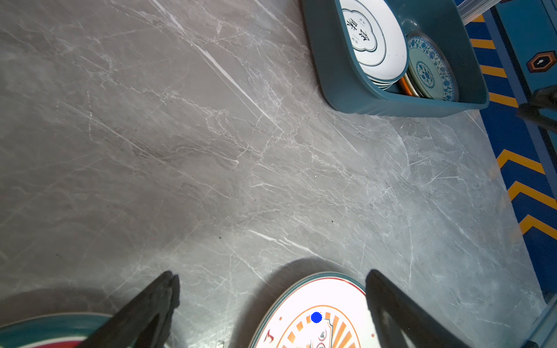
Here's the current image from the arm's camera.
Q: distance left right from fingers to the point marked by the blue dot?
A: Right: 2 inches.
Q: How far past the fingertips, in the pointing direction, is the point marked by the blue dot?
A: About 2 inches.
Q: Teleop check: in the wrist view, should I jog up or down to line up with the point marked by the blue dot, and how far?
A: Down: 5 inches.
